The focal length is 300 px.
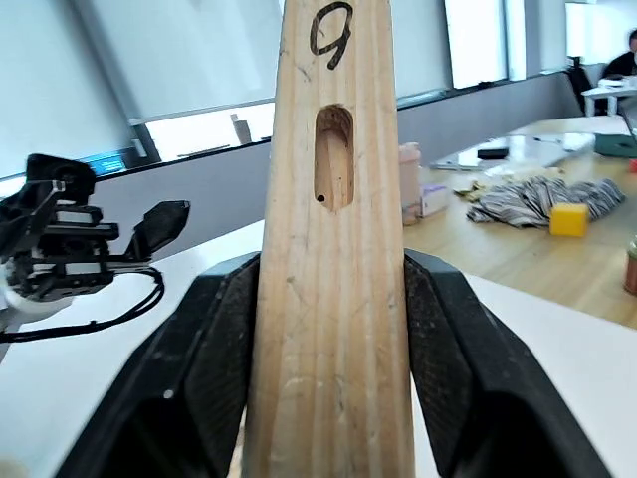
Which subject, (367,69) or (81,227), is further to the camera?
(81,227)

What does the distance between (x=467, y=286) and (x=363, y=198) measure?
36 mm

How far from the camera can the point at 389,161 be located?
0.299ft

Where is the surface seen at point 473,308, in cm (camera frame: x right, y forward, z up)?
(3.0, 6.1, -1.2)

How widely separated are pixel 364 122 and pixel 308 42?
35 mm

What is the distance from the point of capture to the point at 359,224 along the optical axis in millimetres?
84

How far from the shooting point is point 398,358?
0.07 meters

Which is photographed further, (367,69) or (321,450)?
(367,69)

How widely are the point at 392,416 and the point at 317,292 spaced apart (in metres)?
0.03

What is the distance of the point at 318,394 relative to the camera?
2.76 inches

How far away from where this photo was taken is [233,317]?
69 millimetres

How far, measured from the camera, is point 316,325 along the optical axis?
0.07 meters

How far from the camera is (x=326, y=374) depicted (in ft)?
0.23

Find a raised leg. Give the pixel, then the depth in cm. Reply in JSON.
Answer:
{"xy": [334, 101], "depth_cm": 9.5}

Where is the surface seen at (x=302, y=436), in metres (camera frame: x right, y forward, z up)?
(-0.005, 0.069, -0.042)

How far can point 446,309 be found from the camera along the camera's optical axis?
0.06 meters

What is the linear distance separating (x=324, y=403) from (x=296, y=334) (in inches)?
0.67

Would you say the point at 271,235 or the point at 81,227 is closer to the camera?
the point at 271,235
